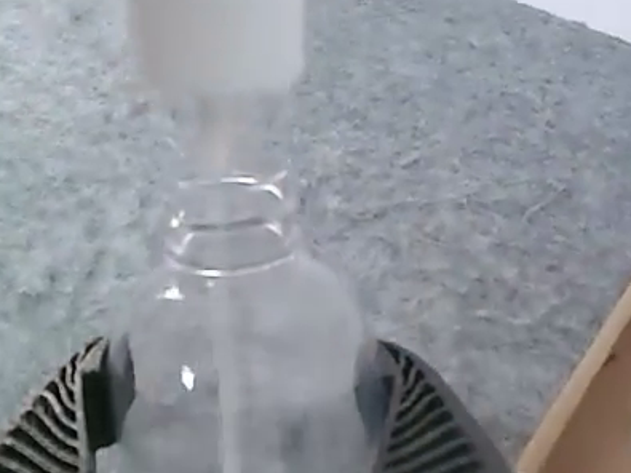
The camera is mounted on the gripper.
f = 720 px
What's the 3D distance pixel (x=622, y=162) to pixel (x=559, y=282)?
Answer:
9.3 cm
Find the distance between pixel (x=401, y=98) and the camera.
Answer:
38.3 cm
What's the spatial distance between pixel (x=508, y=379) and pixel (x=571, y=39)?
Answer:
25.1 cm
